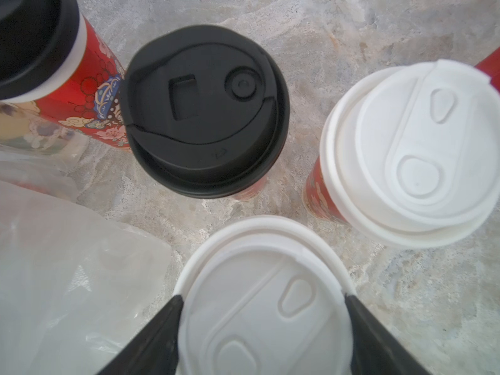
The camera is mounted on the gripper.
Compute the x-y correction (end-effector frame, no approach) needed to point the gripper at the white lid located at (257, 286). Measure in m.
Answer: 0.005 m left and 0.015 m up in the gripper's frame.
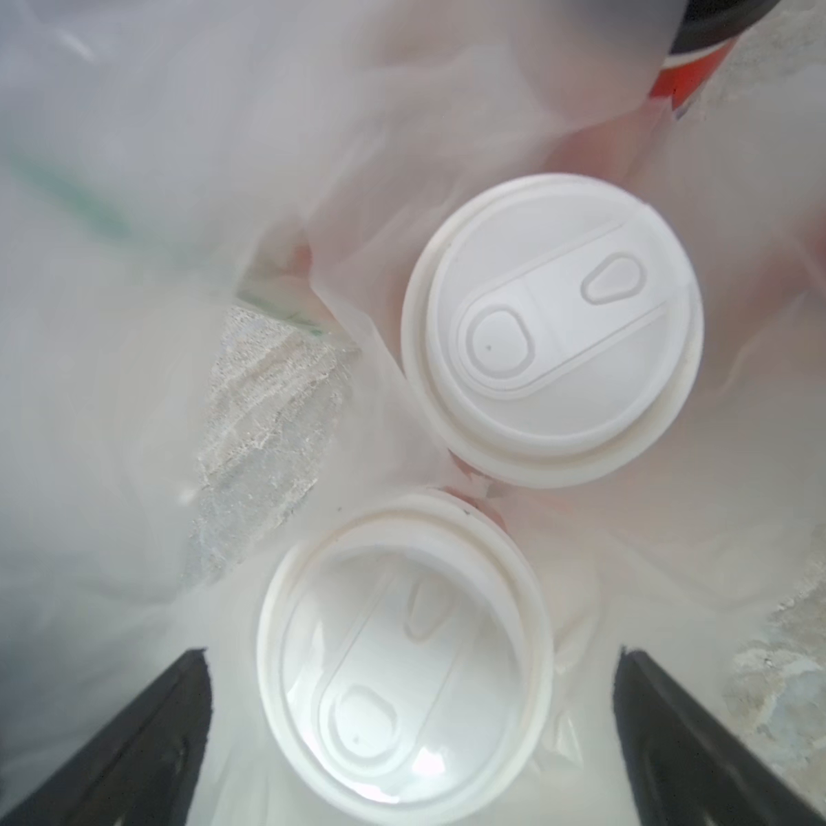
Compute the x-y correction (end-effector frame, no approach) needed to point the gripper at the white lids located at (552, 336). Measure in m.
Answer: 0.037 m right and 0.045 m up in the gripper's frame.
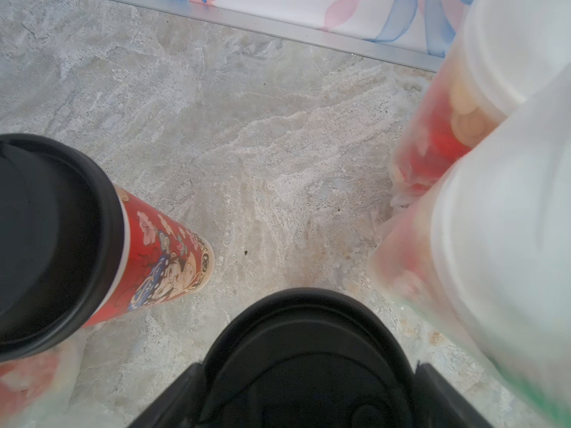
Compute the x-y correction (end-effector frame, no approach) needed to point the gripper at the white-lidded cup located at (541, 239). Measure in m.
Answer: 0.064 m right and 0.053 m up in the gripper's frame.
